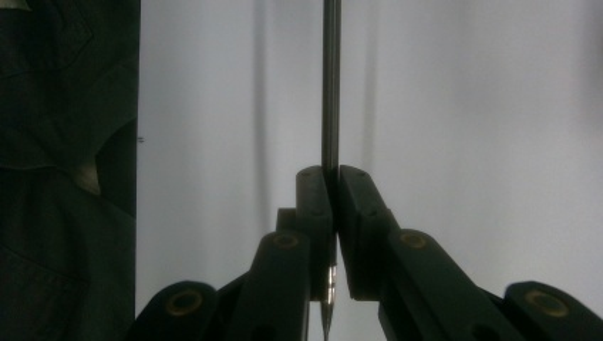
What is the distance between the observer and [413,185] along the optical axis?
0.617 feet

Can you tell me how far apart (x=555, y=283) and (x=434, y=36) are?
186 millimetres

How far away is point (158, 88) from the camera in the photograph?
16.3 centimetres

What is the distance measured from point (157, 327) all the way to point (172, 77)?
14.5 centimetres

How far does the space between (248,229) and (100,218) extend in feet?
0.40

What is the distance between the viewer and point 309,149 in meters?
0.18

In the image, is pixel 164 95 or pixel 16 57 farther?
pixel 16 57

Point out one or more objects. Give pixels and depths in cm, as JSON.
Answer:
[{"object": "stick", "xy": [330, 85], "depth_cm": 9.0}]

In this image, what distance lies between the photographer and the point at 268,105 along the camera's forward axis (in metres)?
0.17

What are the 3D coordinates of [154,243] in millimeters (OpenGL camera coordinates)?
(-80, -40, -167)

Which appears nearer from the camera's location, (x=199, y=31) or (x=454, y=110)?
(x=199, y=31)

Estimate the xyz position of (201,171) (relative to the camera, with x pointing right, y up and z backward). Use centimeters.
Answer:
(-5.4, -0.1, -16.8)

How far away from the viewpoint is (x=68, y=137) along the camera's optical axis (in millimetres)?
205

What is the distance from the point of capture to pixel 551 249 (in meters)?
0.21

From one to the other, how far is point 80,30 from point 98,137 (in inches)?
2.80

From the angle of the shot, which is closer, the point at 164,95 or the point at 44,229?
the point at 164,95

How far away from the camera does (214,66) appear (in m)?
0.17

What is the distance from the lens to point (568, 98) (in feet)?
0.66
